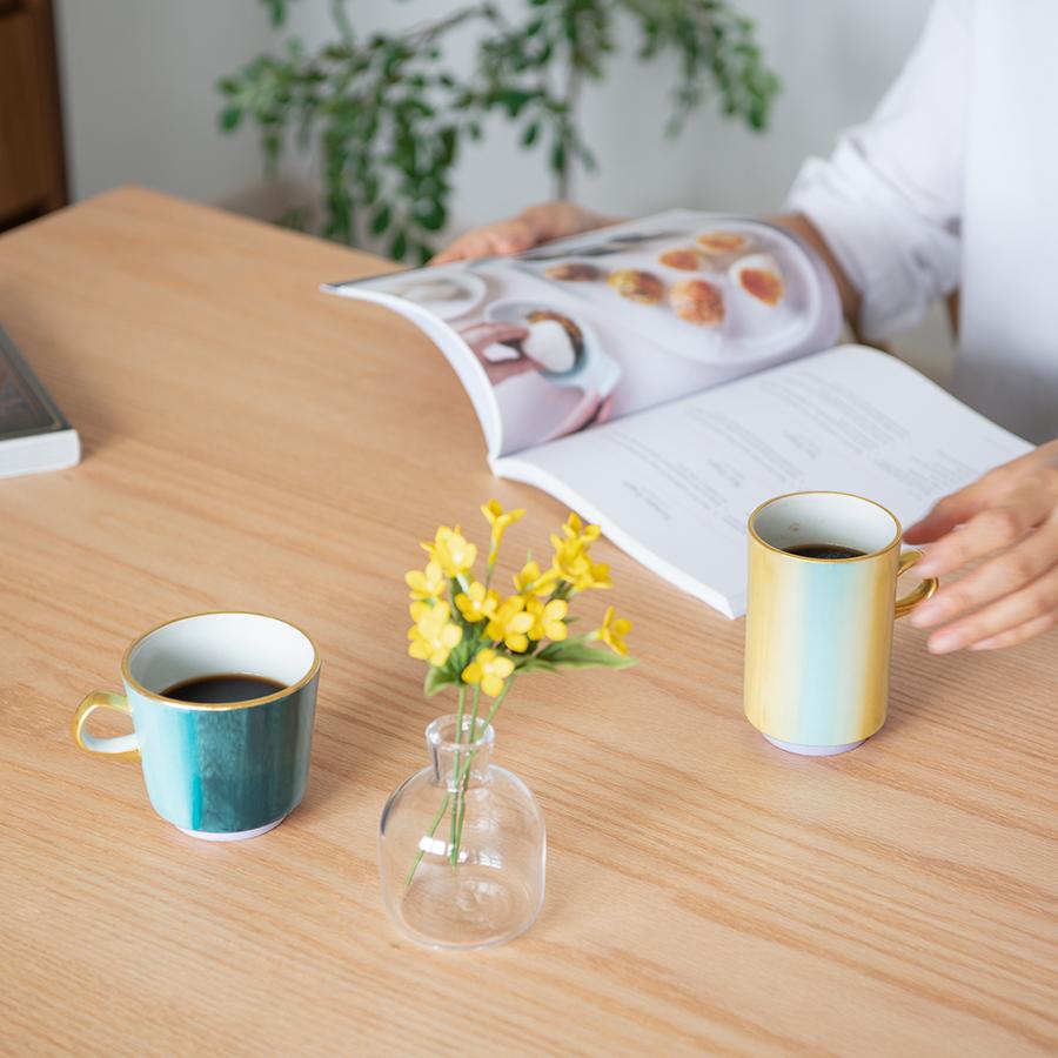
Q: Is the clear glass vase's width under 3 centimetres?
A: No
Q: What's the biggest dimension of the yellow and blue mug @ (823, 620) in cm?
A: About 10.9 centimetres
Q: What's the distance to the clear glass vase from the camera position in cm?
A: About 87.0 centimetres
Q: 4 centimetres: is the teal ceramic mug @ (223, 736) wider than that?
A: Yes
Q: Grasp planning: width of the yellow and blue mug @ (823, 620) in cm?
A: About 7.6 centimetres
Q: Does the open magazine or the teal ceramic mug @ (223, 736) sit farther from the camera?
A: The open magazine
